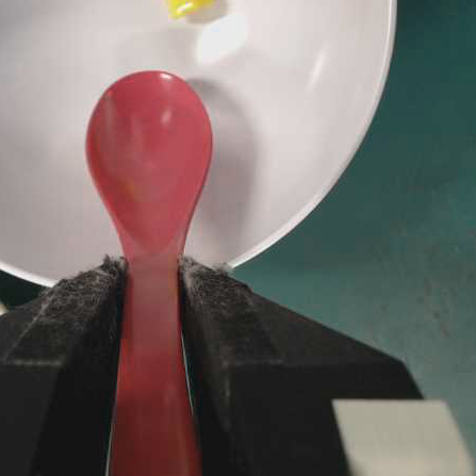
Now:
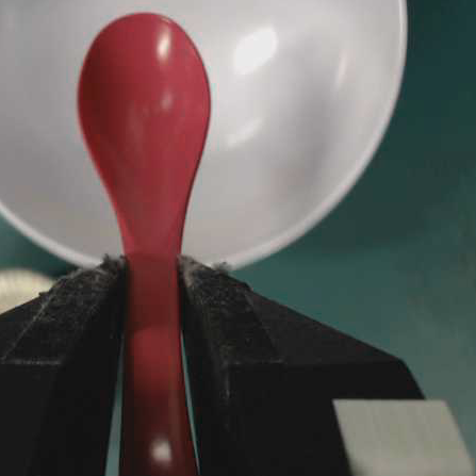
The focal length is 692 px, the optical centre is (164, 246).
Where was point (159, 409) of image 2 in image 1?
moved
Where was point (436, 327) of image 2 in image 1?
[389, 337]
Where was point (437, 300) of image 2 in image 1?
[392, 309]
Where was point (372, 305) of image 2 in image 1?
[324, 311]
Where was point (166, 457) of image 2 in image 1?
moved
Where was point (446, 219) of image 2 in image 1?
[407, 224]
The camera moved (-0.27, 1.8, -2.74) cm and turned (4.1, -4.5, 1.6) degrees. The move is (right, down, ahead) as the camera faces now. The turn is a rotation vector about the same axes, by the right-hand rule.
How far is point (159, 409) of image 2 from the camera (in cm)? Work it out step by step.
In image 1: it moved, so can't triangulate
Depth by eye ≈ 14.6 cm
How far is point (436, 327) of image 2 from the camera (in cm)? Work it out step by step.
In image 1: (389, 337)
Lens distortion: small
Corrected for the turn = (389, 337) rotated by (-4.1, 4.5, -1.6) degrees = (457, 384)
Parallax in y = 384 - 327 = 57 px
Pixels from centre = 384 - 246 = 138 px
Depth = (focal length · move down - pixels from centre · move ahead) / parallax = (692 · 1.8 - 138 · (-2.74)) / 57 = (1245.6 - (-378.12)) / 57 = 1623.72 / 57 = 28.5 cm
